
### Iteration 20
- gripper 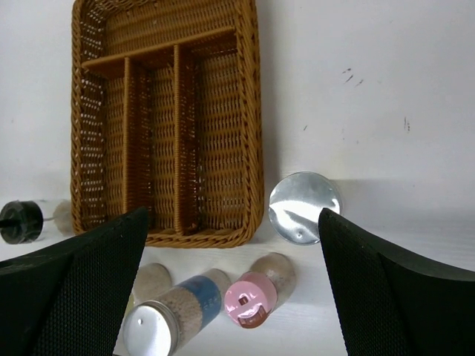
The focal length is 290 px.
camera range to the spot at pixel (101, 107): 47.8cm
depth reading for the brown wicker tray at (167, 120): 44.3cm

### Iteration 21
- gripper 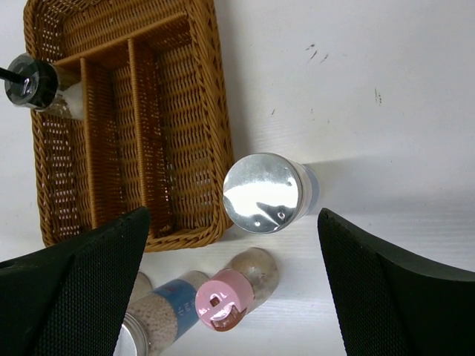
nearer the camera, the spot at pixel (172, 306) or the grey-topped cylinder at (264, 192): The grey-topped cylinder at (264, 192)
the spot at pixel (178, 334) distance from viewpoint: 29.8cm

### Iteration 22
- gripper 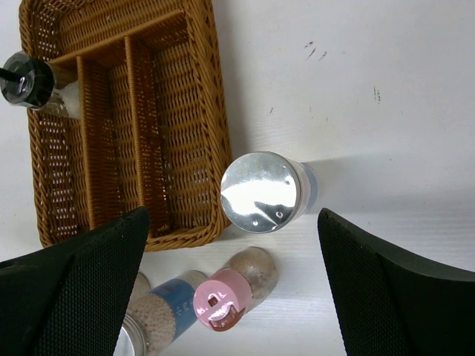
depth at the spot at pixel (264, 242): 35.5cm
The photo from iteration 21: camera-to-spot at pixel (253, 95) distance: 36.5cm
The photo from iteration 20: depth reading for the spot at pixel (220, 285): 37.4cm
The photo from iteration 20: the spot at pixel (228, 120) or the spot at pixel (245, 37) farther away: The spot at pixel (228, 120)
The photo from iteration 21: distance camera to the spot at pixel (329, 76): 33.3cm
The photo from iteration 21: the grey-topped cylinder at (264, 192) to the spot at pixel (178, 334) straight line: 19.7cm
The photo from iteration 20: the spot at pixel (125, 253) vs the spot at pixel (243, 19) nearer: The spot at pixel (125, 253)
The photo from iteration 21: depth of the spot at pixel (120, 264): 11.6cm
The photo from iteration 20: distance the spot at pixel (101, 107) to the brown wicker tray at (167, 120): 12.7cm
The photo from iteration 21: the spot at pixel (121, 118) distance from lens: 43.1cm
